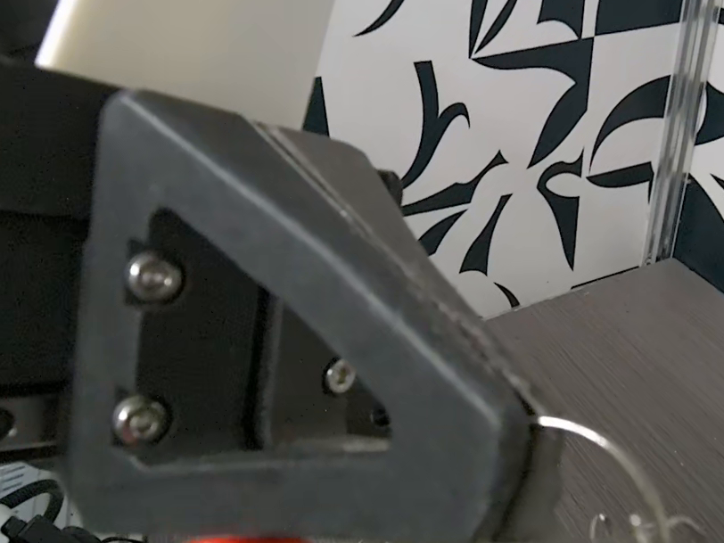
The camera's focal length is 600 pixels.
**Question:** I want to know how far the spot at 613,174 is from the camera. Answer in millimetres. Just the number.
**Answer:** 791

**Question:** how far the spot at 440,504 from the spot at 647,250
Answer in millimetres. Just the number.
**Answer:** 916

**Question:** From the camera's point of view, which is nearer: the spot at 647,250 or the spot at 440,504?
**Answer:** spot at 440,504

**Question:** what is distance of the spot at 518,485 to the camera
Answer in millimetres. Just the number.
**Answer:** 61

**Question:** Estimate how far the spot at 518,485 lies from the spot at 613,174 in the physical scene. Answer in millimetres. Just the number.
**Answer:** 817

**Question:** How far off is the spot at 522,236 from whoever took this picture (millimetres)? Just the number.
**Answer:** 795

**Question:** For this image, determine the depth of the spot at 637,304. Answer in millimetres. Just the number.
**Answer:** 731

